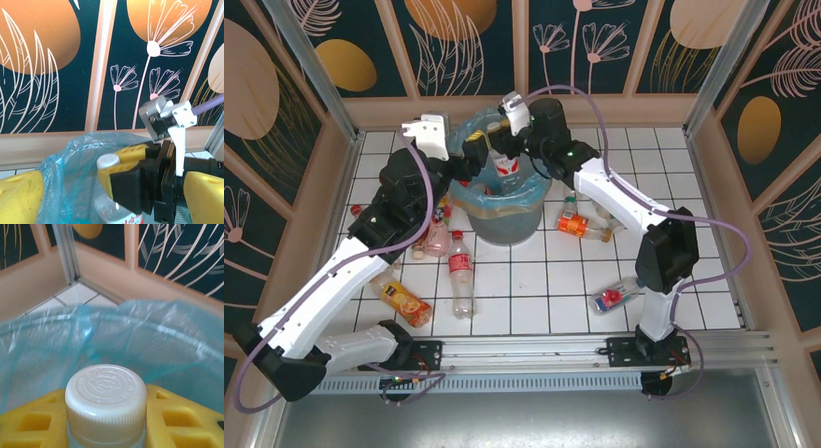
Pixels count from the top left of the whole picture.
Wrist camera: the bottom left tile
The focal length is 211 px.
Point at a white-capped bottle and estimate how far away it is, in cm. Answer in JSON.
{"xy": [105, 397], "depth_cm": 7.7}
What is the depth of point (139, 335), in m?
0.148
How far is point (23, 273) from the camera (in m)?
0.637
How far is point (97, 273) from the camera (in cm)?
66.7
